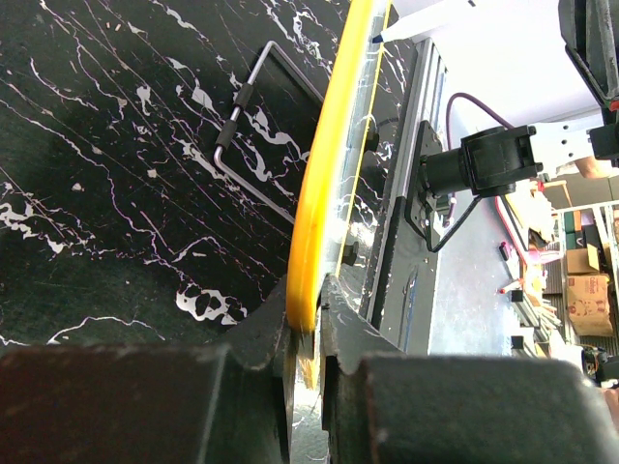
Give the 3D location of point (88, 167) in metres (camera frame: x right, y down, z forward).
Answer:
(-0.134, -0.041, 0.226)

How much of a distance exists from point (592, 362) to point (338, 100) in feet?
3.866

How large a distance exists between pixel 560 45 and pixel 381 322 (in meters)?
0.634

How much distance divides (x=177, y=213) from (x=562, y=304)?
3958 mm

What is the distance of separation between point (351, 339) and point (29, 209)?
0.658ft

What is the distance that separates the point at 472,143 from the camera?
498mm

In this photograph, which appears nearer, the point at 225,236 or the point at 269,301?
the point at 269,301

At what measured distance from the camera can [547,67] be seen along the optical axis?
2.393 ft

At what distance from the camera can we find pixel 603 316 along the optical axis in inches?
123.13

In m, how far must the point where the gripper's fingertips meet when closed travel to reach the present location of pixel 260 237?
0.178

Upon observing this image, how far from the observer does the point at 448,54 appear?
733 millimetres

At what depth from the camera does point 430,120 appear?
64.0cm

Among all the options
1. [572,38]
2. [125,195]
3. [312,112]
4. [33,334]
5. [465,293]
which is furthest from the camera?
[465,293]

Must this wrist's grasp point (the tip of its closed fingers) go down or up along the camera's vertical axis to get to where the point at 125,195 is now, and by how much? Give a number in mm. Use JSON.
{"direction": "up", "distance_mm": 45}

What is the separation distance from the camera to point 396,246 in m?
0.486

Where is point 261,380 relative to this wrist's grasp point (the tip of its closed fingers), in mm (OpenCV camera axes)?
(-6, 3, -92)

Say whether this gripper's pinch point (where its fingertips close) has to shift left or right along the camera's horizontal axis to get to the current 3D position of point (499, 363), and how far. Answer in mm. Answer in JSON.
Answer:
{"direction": "right", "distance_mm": 19}

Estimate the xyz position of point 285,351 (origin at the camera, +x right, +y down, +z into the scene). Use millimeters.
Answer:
(-6, 27, 89)

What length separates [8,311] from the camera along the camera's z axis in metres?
0.188

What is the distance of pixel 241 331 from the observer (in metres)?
0.092

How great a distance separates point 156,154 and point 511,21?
688 mm

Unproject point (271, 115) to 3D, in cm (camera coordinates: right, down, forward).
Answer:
(-3.7, -11.2, 35.2)

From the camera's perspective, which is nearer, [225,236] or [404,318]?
[225,236]

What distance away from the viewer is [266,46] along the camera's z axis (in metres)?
0.358

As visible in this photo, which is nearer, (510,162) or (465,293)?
(510,162)

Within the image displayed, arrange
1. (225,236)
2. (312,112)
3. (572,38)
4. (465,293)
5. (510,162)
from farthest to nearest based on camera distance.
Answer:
(465,293), (510,162), (312,112), (225,236), (572,38)

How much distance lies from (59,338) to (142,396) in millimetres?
214
